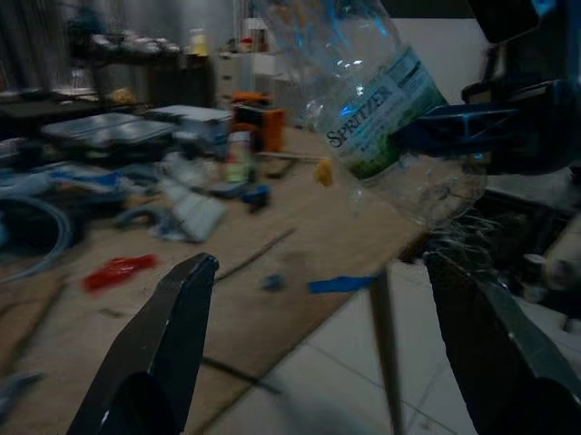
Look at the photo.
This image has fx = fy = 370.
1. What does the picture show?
A dim, blurry workshop scene shows a cluttered wooden table, with a clear plastic bottle held by a dark gripper-like device at the upper right and two black fingers in the foreground.
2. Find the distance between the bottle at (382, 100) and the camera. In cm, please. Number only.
22.0
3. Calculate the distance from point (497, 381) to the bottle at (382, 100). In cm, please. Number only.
17.9
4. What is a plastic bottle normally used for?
It is normally used to hold liquids such as drinks.
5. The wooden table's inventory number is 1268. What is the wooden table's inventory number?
1268
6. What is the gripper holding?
The gripper in the foreground isn't clearly holding anything; its two black fingers are apart.
